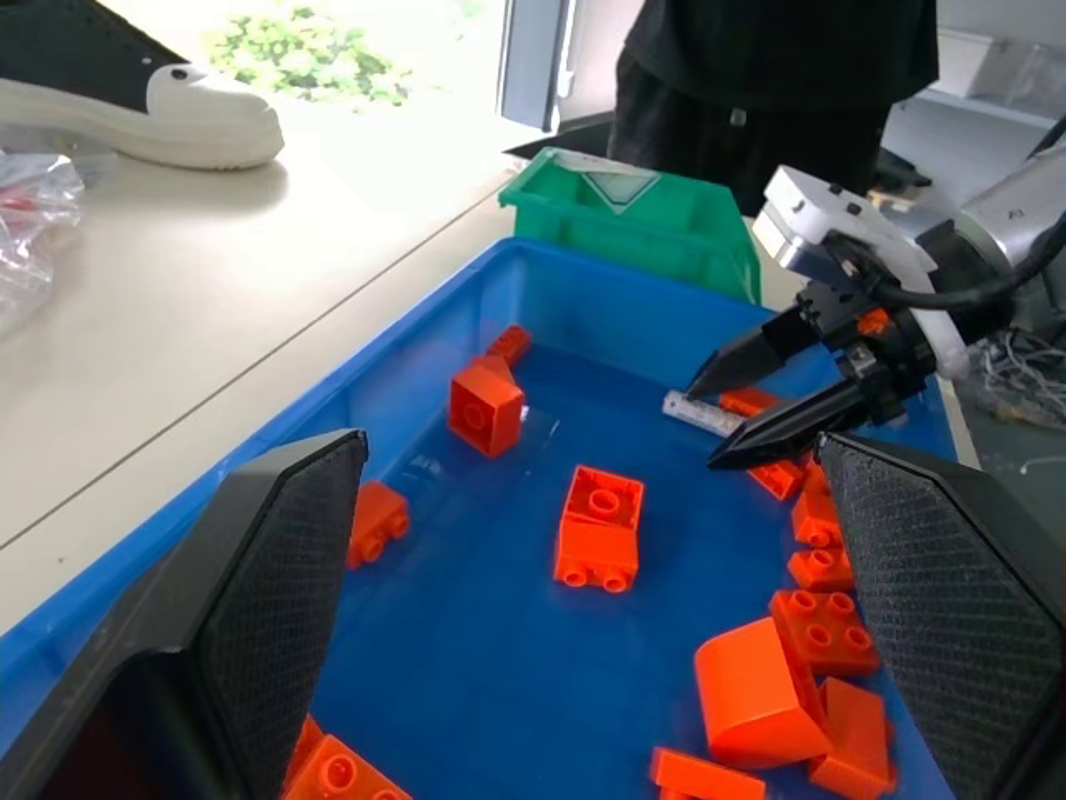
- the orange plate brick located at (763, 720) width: 3.4 cm
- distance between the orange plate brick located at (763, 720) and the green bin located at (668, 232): 26.4 cm
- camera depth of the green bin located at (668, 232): 37.0 cm
